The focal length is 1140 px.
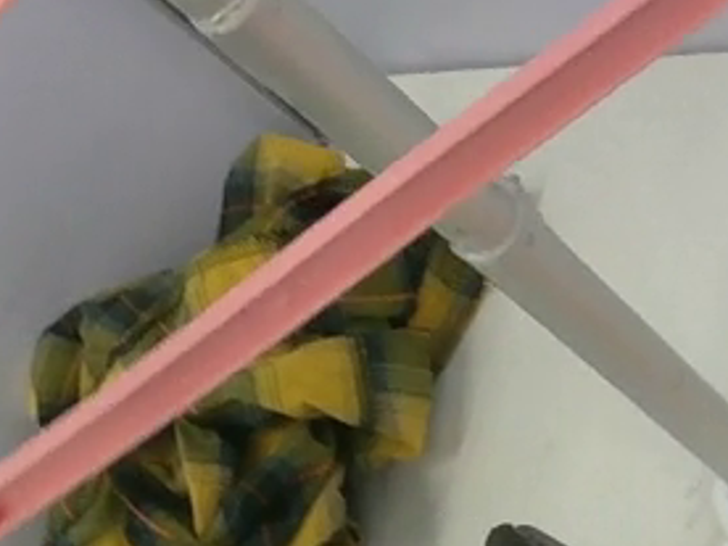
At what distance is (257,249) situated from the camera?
62.6 centimetres

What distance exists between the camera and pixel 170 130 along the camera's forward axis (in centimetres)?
81.5

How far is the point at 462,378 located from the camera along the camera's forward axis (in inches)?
26.31

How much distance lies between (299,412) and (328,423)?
2.5 centimetres

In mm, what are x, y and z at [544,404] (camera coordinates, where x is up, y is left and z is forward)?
(-72, -95, 627)

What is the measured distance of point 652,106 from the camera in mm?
678

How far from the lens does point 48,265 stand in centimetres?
75.4

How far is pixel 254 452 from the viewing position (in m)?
0.605

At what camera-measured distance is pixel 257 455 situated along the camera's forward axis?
0.604 m

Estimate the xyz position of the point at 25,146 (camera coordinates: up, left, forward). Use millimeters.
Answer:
(82, 220, 733)

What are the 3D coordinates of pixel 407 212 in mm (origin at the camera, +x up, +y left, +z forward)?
(12, -8, 237)

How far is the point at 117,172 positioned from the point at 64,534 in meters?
0.260

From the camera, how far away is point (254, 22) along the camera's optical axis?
279 millimetres

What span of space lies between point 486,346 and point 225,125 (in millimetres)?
293

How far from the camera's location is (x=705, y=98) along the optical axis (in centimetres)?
65.9

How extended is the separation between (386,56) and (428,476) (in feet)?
1.021

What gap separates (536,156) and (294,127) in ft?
0.803
